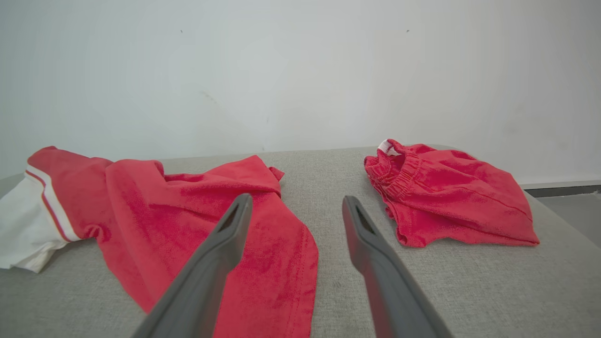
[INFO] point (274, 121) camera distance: 26 in.
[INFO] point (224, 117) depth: 26 in.
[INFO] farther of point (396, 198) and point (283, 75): Point (283, 75).
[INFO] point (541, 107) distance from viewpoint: 24 in.
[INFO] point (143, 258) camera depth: 8 in.
